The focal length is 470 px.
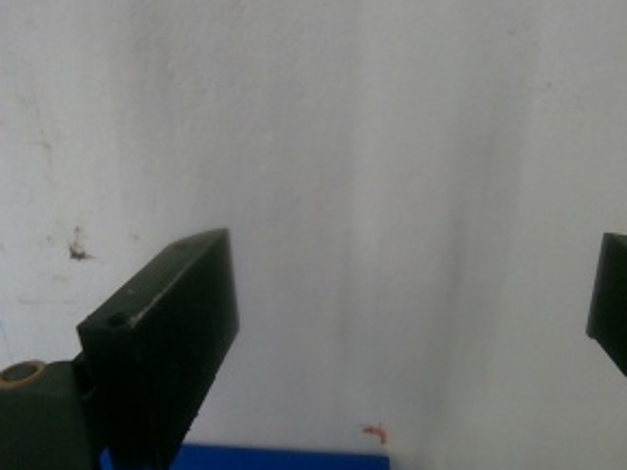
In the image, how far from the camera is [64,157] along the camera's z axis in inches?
6.88

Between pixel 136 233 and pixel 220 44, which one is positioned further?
pixel 136 233

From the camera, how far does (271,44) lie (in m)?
0.15

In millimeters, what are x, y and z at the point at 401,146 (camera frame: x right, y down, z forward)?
(29, -29, 153)

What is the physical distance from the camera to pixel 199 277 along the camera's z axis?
91mm

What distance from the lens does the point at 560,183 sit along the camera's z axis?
5.84 inches

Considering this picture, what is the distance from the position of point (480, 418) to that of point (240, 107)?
0.15 m

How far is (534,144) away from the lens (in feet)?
0.48

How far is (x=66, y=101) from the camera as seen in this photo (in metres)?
0.17

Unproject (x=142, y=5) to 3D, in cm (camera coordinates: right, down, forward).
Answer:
(-5.3, -7.2, 15.5)

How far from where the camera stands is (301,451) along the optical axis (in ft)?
0.64

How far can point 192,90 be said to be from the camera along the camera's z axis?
0.16 m

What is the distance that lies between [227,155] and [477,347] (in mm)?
114

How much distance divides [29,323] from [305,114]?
0.14 meters

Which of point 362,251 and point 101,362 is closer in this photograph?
point 101,362

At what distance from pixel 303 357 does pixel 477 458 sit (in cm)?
8.3

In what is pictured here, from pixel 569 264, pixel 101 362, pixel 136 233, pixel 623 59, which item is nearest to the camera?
pixel 101 362

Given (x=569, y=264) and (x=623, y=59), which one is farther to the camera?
(x=569, y=264)

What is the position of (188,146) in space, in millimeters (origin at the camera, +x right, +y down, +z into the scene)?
(-42, -30, 166)

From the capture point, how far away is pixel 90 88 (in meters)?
0.17

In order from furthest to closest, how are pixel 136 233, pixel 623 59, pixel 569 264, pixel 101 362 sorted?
pixel 136 233
pixel 569 264
pixel 623 59
pixel 101 362

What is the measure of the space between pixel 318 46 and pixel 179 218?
77mm

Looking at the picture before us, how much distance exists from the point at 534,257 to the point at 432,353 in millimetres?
52
